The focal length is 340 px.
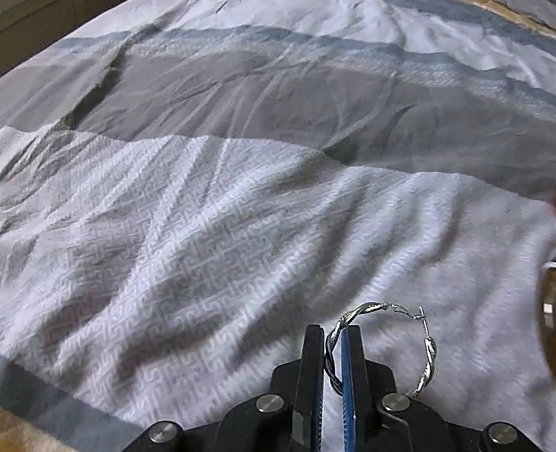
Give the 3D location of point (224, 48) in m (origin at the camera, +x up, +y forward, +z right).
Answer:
(0.204, 0.358, -0.068)

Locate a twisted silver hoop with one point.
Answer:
(383,346)

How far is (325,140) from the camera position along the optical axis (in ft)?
0.78

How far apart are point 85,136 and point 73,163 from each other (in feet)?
0.12

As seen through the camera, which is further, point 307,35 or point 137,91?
point 307,35

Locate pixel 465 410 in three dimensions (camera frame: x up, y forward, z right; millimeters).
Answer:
(-81, 119, 80)

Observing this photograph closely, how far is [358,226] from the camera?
187 millimetres

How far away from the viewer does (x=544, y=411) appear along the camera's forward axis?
111 mm

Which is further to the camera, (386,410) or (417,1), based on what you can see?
(417,1)

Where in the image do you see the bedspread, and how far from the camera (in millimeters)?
(212, 223), 182 millimeters

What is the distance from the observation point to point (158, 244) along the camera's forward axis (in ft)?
0.57

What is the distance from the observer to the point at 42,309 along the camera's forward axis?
141mm

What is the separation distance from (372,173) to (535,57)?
60.5 centimetres

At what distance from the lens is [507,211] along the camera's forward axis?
0.637ft

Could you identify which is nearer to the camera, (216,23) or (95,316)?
(95,316)

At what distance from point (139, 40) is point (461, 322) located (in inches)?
19.22

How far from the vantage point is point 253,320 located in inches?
5.79

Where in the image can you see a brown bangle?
(555,341)

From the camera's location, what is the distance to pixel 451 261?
0.17 metres

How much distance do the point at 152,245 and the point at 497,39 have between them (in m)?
0.72
